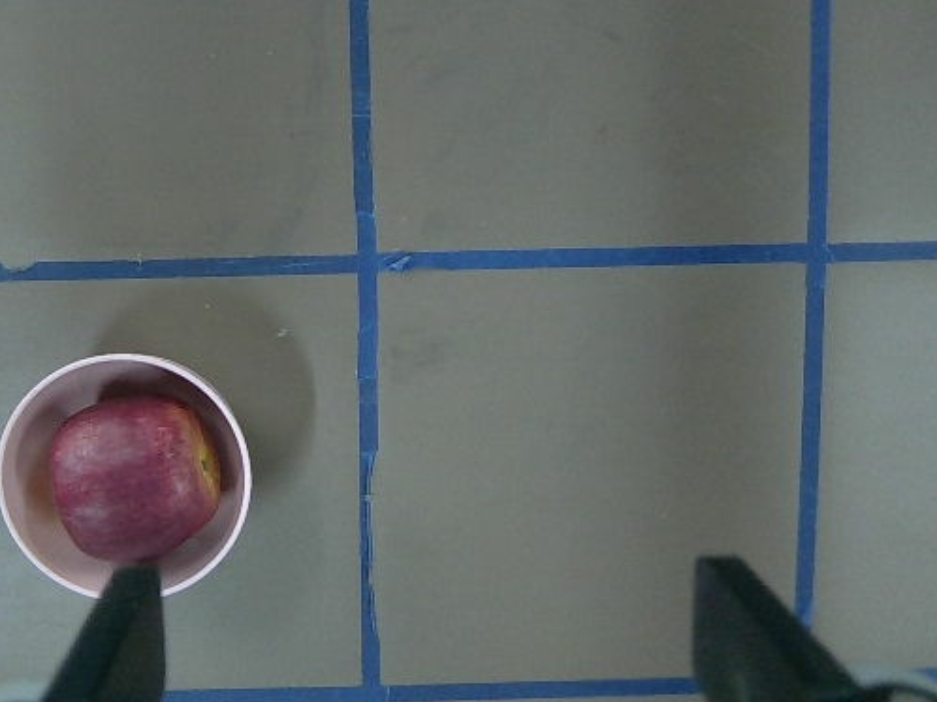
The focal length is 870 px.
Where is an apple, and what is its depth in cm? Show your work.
Location: (134, 463)
Endpoints: (54, 488), (218, 469)
Span in the image = sqrt((218 - 54)^2 + (488 - 469)^2) = 165 px
Physical span ≈ 7.5 cm
Distance = focal length * physical span / span in the image = 870 * 7.5 / 165 = 39.5 cm
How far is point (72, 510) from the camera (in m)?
0.400
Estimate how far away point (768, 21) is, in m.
0.442
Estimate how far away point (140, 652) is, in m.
0.133
